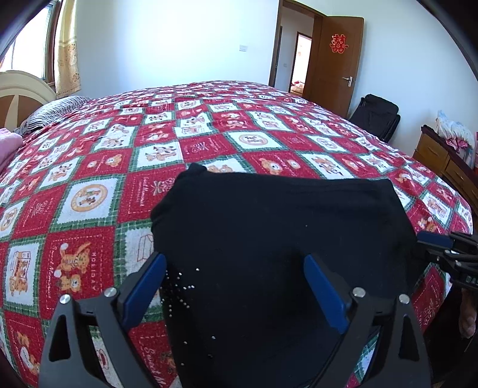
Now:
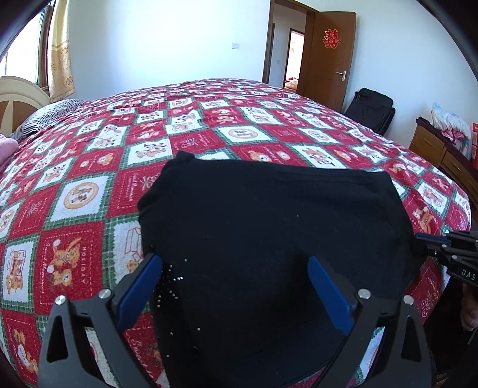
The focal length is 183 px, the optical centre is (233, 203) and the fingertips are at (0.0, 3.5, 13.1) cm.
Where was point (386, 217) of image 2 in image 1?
[389, 224]
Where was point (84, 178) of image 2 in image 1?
[93, 179]
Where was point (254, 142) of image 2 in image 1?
[265, 149]
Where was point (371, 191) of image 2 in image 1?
[374, 198]
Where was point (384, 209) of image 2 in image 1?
[387, 216]
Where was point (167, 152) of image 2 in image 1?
[178, 156]
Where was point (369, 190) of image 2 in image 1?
[372, 197]
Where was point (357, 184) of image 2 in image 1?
[362, 192]
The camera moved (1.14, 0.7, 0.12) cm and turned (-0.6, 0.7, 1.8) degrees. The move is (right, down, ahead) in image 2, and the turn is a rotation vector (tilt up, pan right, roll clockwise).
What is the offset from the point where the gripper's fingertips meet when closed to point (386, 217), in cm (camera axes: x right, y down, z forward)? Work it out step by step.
Match in image 1: (389, 224)
Lens distortion: too large to triangulate
Depth ≈ 14.2 cm
Right of the camera ≈ 16.1 cm
Down from the camera ≈ 1.4 cm
Offset = (right, down, depth) - fingertips = (16.1, 1.4, 14.2) - (0.0, 3.5, 13.1) = (16.1, -2.1, 1.1) cm
If I closed now, would that point be between the fingertips? no
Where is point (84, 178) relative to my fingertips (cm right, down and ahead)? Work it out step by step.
Match in image 1: (93, 179)
Lens distortion: too large to triangulate
Depth ≈ 19.3 cm
Right of the camera ≈ -20.9 cm
Down from the camera ≈ -3.6 cm
Offset = (right, down, depth) - fingertips = (-20.9, -3.6, 19.3) - (0.0, 3.5, 13.1) = (-20.9, -7.1, 6.2) cm
If I closed now, would that point be between the fingertips? no
